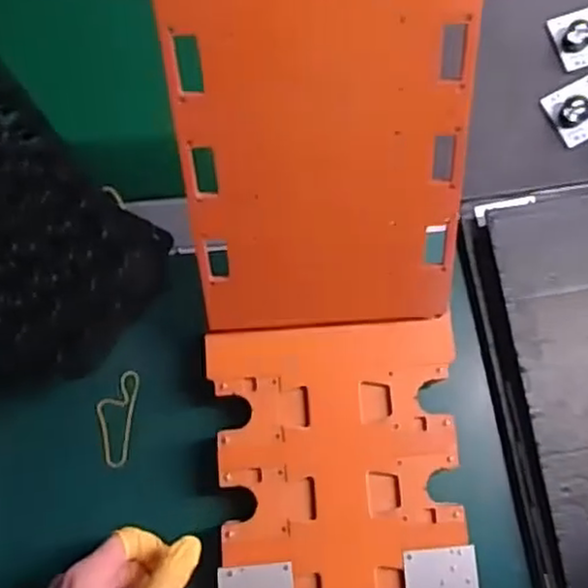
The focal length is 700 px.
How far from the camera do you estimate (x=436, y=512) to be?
0.450 m

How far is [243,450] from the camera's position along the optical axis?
0.462m

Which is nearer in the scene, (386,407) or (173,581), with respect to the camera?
(173,581)

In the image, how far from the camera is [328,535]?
0.449 metres

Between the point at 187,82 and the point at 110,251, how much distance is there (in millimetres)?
114

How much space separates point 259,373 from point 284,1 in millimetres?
233

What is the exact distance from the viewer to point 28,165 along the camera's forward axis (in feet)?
1.443

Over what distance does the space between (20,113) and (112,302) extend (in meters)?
0.133

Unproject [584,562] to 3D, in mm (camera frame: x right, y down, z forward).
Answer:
(189, 175, 441)

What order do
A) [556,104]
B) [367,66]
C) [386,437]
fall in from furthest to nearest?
1. [556,104]
2. [386,437]
3. [367,66]

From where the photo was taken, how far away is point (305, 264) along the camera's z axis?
18.10 inches

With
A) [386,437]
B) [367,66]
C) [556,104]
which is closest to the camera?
[367,66]

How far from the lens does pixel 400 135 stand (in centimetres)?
39.2

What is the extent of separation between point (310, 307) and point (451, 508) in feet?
0.530

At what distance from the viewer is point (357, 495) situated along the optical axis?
17.93 inches

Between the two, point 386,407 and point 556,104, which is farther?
point 556,104

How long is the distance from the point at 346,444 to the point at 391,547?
0.237 ft

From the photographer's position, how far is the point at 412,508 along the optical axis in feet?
1.484

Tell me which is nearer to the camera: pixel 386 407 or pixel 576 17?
pixel 386 407

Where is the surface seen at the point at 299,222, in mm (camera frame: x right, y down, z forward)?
(4, -44, 436)

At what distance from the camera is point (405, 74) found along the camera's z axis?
37.2cm

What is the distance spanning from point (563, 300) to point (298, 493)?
0.229m

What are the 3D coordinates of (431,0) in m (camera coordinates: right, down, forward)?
(0.068, -0.145, 0.348)
